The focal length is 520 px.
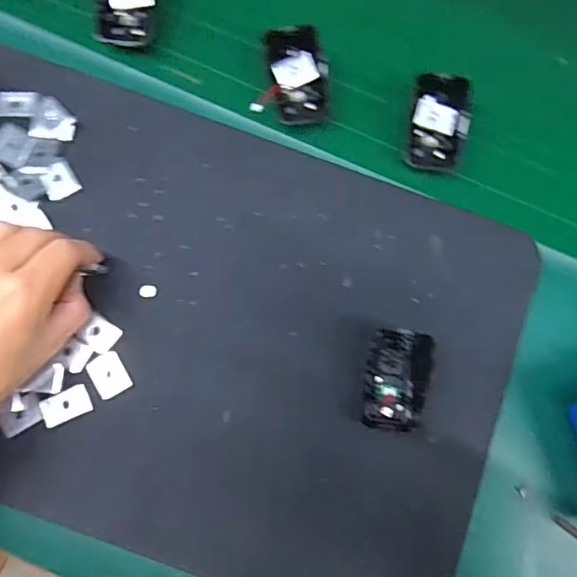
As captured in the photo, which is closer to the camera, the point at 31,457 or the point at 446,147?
the point at 31,457

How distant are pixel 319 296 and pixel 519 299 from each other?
0.492ft

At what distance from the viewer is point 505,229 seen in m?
0.394

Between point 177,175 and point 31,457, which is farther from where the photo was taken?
point 177,175

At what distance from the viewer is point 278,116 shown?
39.6 cm

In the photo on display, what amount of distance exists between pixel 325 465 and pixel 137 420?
0.132 meters

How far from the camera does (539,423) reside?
0.383 meters

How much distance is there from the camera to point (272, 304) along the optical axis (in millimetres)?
375

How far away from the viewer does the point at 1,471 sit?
1.160ft

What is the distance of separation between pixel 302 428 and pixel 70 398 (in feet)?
0.523

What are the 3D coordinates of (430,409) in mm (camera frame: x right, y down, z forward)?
(101, 86, 368)

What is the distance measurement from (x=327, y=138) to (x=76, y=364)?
25.3cm

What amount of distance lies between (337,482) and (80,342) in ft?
0.663

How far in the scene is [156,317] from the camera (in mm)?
374

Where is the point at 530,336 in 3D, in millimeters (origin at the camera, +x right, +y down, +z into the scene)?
(183, 36, 390)

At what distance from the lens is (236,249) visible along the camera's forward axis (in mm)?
385

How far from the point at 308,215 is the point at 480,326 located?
151 mm

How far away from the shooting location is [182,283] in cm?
38.0

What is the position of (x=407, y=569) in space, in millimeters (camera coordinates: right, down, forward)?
(78, 185, 342)

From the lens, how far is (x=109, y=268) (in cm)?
37.7
